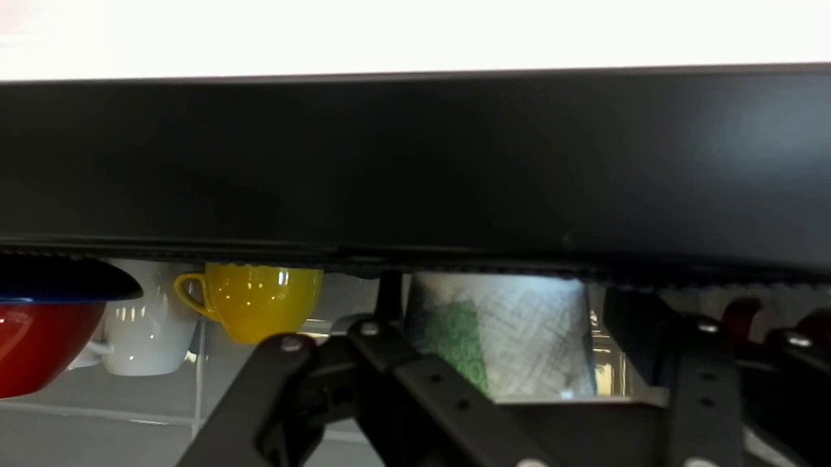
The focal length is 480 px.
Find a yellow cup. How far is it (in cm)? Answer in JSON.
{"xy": [263, 298], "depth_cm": 38.3}
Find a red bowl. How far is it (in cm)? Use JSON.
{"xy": [45, 343], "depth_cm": 24.0}
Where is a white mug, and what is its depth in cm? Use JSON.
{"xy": [147, 331], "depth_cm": 41.3}
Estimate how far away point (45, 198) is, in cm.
14.2
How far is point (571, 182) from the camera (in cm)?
11.8
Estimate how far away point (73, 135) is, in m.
0.14
